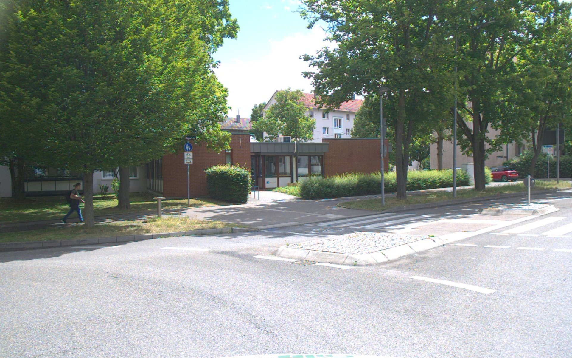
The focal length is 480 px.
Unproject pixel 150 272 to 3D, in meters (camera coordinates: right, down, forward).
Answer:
(-2.56, 1.68, 8.82)

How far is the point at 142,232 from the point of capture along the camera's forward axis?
1531cm

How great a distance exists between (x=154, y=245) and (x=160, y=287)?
18.9 feet

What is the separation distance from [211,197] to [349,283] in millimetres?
22380

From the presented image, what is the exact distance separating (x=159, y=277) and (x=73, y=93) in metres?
8.07

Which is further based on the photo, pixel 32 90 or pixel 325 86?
pixel 325 86

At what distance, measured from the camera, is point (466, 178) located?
35598 millimetres

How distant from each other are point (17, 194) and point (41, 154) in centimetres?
1850

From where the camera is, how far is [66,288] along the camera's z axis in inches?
300

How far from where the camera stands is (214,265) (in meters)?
9.41

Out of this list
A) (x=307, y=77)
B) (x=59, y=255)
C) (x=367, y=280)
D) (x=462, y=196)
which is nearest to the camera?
(x=367, y=280)

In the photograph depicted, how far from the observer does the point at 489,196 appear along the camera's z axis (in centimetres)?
2555

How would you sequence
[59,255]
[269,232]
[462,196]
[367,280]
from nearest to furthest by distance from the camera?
[367,280] → [59,255] → [269,232] → [462,196]

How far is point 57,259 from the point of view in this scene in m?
11.3

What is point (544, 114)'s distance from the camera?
1199 inches

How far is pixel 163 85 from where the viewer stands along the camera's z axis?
554 inches

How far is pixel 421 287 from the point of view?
679cm

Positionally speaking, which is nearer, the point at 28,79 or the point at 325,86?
the point at 28,79

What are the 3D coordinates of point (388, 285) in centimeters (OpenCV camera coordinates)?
(141, 150, 693)

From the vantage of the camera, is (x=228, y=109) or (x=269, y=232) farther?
(x=228, y=109)

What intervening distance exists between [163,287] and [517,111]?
25122 millimetres

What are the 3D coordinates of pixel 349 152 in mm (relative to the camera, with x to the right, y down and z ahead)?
(4576, -1725, 37166)

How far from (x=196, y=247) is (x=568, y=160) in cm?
4462
